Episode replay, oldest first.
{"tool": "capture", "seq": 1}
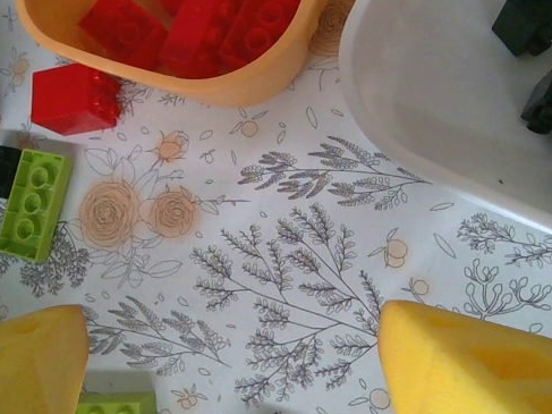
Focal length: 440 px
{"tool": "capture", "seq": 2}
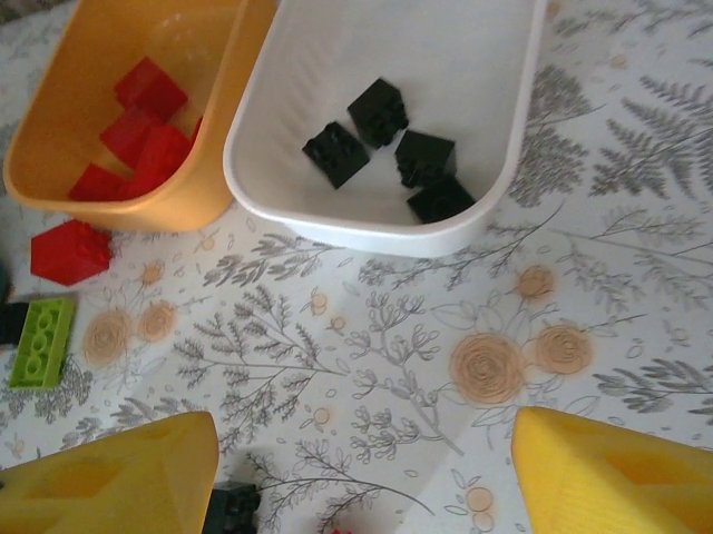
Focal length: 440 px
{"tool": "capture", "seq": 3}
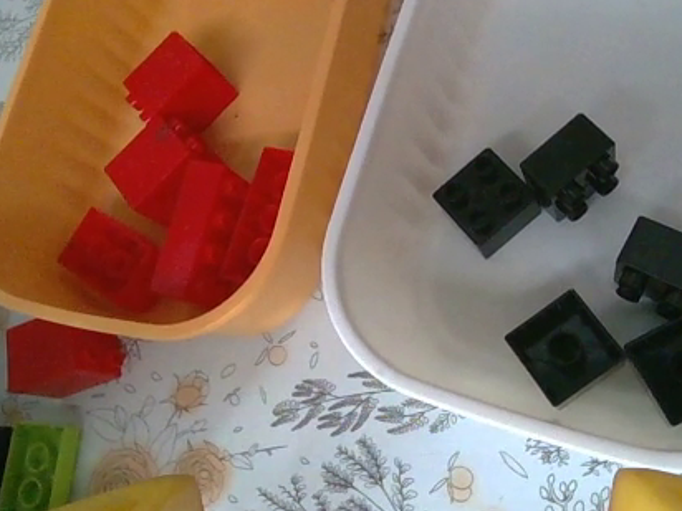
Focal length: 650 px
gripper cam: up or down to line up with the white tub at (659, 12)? Up.
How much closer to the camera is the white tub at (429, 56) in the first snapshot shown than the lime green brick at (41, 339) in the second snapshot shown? 3.4 inches.
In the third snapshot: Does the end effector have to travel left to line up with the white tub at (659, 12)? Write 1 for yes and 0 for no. 0
